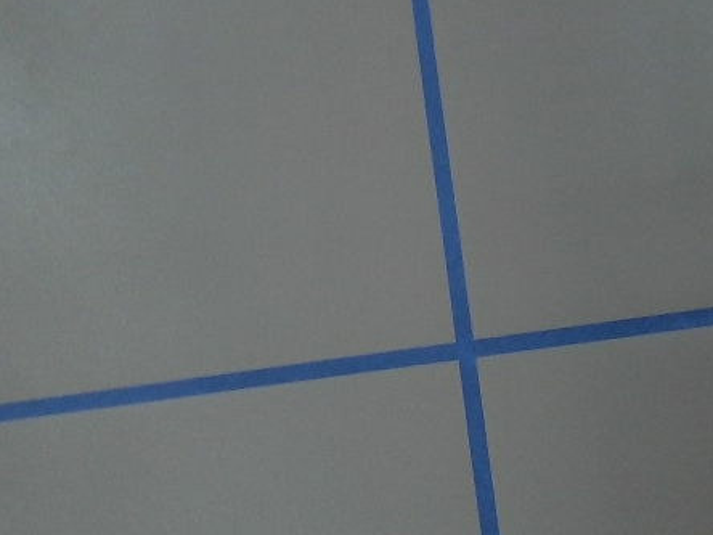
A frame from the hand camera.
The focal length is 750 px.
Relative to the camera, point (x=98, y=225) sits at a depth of 0.442 meters.
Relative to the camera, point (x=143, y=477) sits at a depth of 0.420 meters.
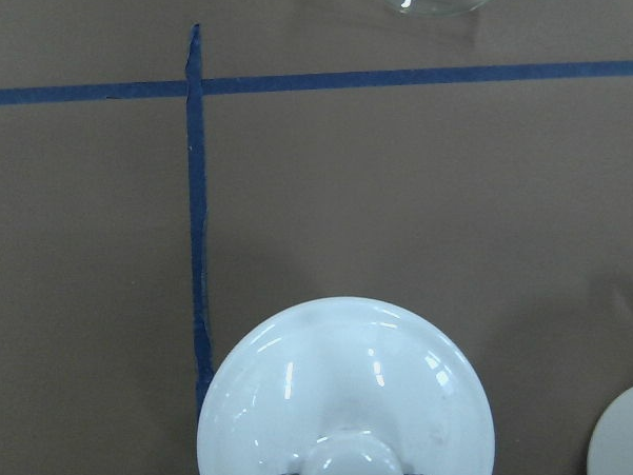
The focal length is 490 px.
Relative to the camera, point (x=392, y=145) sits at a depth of 0.281 meters.
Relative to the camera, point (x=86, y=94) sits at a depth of 0.280 meters.
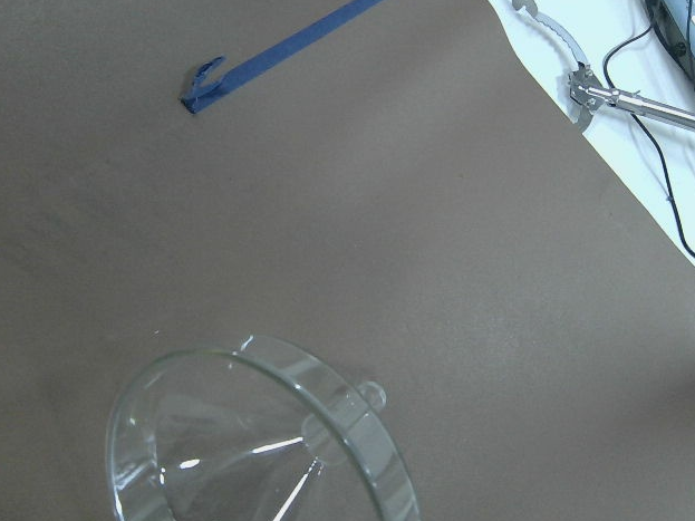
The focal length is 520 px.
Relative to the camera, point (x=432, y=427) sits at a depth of 0.258 meters.
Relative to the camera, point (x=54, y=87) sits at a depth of 0.232 meters.
